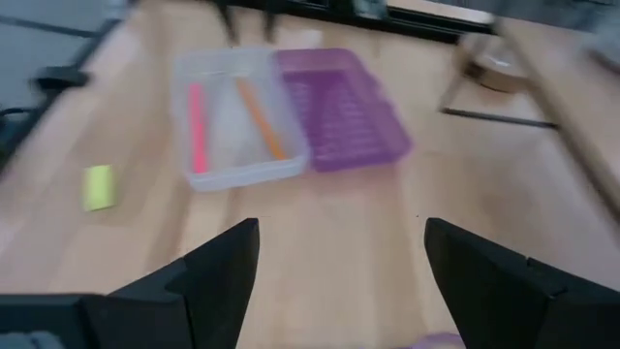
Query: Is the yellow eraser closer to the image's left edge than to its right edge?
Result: yes
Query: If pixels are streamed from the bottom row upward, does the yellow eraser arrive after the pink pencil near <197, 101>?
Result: no
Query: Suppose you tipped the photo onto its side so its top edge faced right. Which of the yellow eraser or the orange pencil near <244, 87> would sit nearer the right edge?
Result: the orange pencil
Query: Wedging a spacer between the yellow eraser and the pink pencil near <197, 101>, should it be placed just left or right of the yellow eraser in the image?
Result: right
